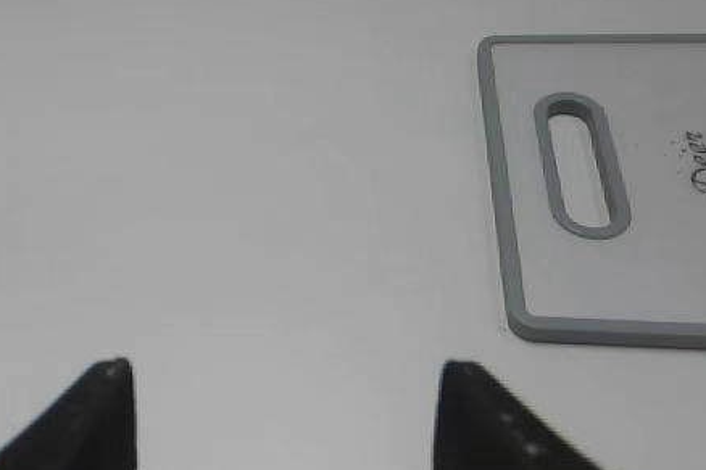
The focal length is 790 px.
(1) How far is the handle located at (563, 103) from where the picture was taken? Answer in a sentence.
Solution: From the lens, the handle located at (563, 103) is about 477 mm away.
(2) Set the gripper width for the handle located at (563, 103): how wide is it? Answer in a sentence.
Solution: In reality, the handle located at (563, 103) is 41 mm wide.
